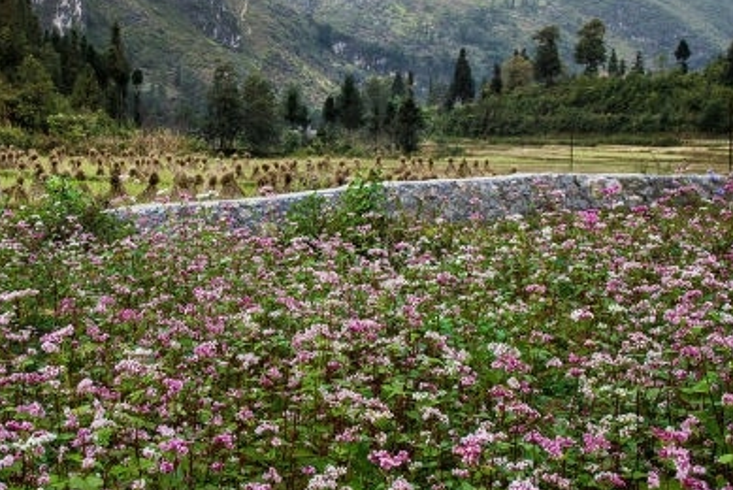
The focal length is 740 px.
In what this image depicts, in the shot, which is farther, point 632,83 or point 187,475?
point 632,83

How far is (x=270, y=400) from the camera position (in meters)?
5.54

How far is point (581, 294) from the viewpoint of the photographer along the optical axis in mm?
8544

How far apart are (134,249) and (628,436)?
6.69 metres

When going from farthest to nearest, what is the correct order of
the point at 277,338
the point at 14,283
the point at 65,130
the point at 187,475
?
the point at 65,130, the point at 14,283, the point at 277,338, the point at 187,475

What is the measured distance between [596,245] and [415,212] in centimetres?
588

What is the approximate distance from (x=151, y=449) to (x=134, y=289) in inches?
185

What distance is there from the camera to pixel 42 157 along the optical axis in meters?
32.5

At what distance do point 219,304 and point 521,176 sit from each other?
1295 cm

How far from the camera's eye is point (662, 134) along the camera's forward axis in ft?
178

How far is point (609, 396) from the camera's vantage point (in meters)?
5.50

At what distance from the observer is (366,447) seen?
5.01 metres

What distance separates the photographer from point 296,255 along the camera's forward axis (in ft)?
31.1

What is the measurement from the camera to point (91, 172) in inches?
980

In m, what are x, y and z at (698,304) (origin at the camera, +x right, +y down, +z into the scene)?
(3.02, 0.53, 7.02)

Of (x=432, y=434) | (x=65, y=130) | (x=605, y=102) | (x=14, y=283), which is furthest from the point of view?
(x=605, y=102)

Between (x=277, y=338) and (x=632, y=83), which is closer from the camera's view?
(x=277, y=338)

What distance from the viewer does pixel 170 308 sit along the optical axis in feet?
25.1

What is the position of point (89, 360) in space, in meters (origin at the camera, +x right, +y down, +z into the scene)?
(-2.38, 0.99, 6.33)

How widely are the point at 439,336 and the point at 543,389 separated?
131cm

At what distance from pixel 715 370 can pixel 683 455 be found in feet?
6.97

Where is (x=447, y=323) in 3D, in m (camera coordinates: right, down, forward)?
(0.73, 0.70, 6.85)

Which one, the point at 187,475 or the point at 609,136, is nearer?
the point at 187,475
